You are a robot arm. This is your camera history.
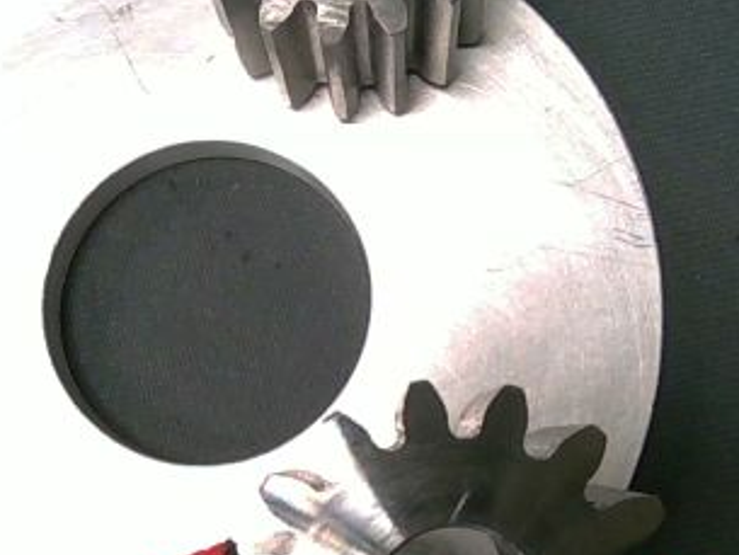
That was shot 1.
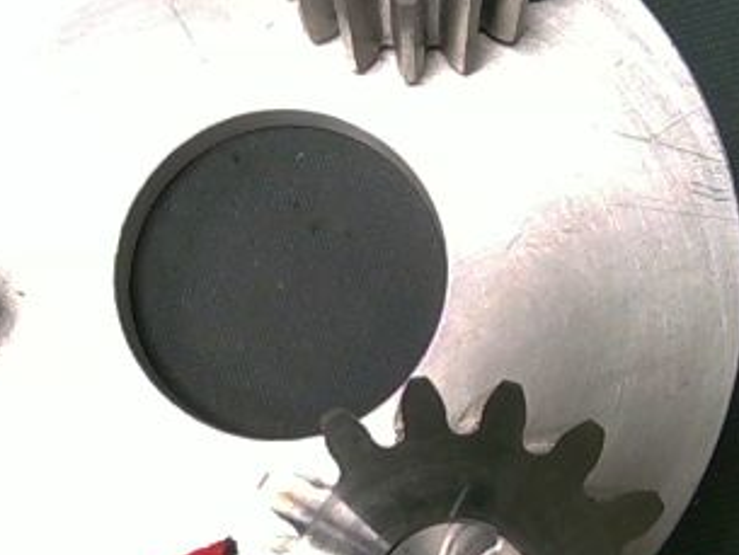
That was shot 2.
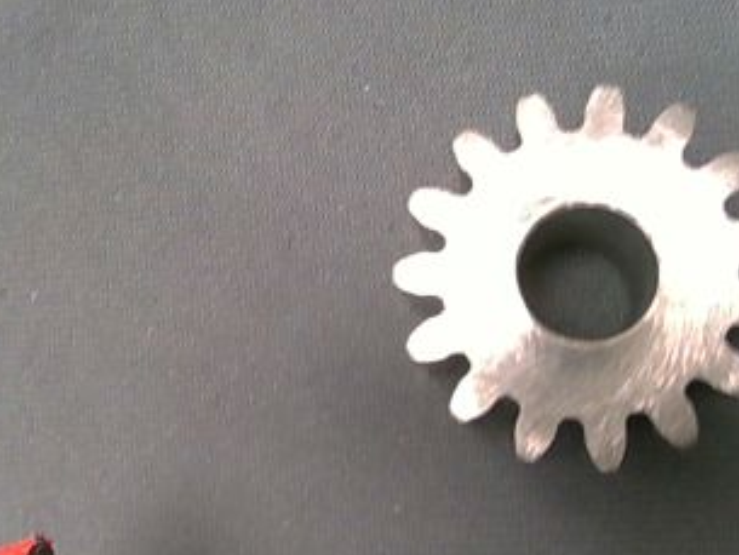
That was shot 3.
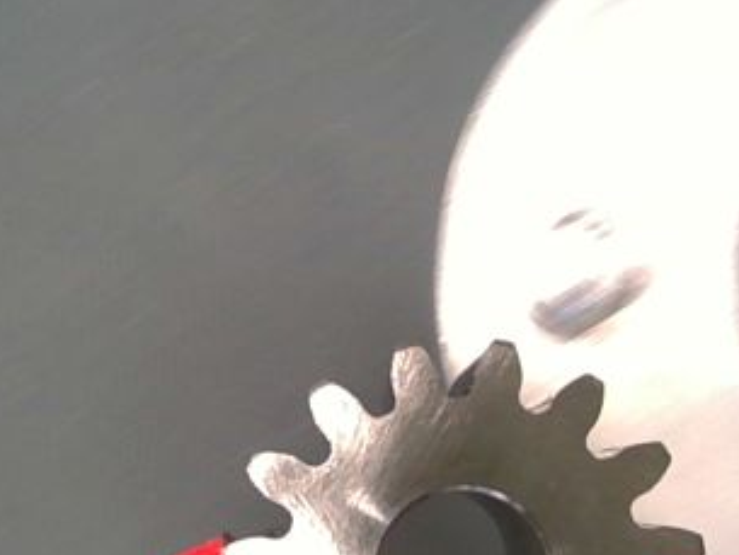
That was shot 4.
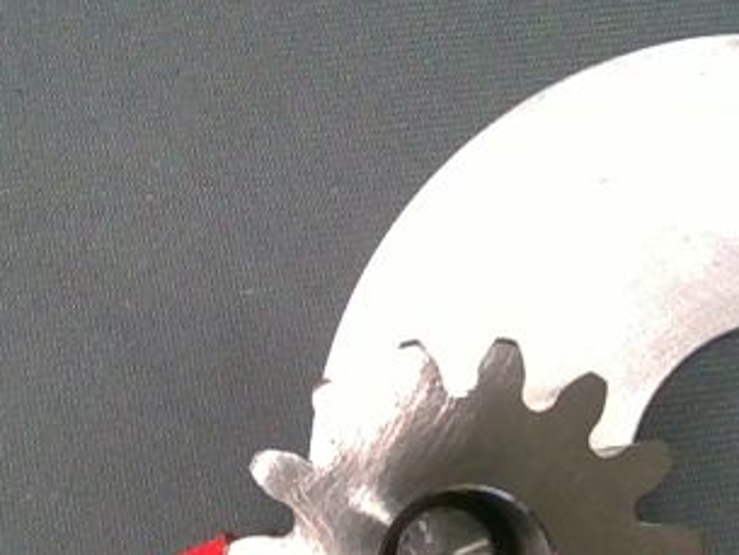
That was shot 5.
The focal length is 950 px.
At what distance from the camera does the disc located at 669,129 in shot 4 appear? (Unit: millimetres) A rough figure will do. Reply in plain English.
I'd say 145 mm.
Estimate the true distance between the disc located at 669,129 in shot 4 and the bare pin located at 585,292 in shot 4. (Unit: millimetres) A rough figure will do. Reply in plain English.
Close to 28 mm.
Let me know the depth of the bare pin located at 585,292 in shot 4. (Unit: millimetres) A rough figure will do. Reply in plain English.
About 141 mm.
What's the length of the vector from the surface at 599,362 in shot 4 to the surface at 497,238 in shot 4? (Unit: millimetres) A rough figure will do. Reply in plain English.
It comes to 24 mm.
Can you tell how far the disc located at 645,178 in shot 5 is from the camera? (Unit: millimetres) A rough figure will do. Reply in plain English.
About 140 mm.
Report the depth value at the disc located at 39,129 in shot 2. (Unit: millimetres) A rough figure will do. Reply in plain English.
It's roughly 145 mm from the lens.
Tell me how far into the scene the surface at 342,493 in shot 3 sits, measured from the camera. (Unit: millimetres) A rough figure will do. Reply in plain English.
The camera is 124 mm from the surface at 342,493 in shot 3.
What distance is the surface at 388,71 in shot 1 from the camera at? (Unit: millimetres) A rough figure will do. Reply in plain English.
The surface at 388,71 in shot 1 sits about 134 mm away.
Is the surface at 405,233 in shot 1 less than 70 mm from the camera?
no
